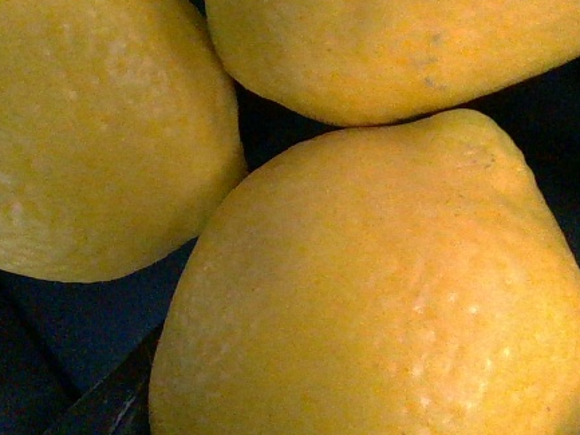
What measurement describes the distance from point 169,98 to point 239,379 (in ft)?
0.134

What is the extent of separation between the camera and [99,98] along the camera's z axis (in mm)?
73

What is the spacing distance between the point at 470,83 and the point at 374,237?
0.026 meters

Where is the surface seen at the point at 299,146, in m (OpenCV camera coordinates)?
(0.001, -0.010, 0.078)

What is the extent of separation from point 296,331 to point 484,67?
0.133ft

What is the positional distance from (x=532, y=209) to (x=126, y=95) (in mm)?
57

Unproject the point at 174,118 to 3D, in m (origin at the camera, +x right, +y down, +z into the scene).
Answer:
(-0.017, -0.014, 0.078)

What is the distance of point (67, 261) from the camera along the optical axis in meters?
0.084

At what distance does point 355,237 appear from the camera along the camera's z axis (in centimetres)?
6.1

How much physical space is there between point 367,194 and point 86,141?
0.039 metres

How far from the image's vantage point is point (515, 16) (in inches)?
2.43

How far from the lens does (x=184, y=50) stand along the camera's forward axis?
8.0cm

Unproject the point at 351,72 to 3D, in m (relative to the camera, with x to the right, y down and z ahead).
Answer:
(0.008, -0.019, 0.068)

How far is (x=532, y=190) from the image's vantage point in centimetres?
7.3

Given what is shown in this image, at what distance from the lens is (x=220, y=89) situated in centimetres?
8.6

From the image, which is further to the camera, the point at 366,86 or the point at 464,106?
the point at 464,106

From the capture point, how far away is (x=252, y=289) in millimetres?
63

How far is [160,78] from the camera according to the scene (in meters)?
0.076

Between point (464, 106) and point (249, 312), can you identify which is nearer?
point (249, 312)

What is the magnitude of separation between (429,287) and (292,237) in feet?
0.055
